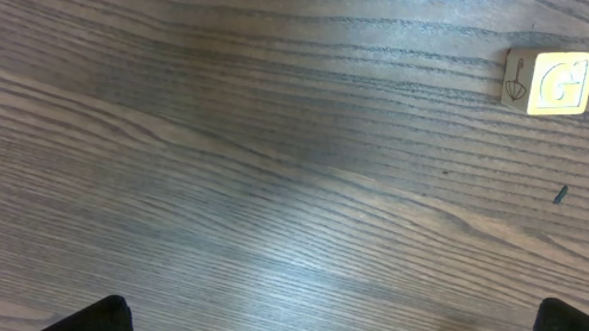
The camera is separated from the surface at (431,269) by 10 inches.
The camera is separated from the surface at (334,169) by 9 inches.
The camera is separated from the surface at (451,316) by 10 inches.
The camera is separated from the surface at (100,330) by 3 inches.
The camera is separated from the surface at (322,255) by 10 inches.
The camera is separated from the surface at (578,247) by 10 inches.
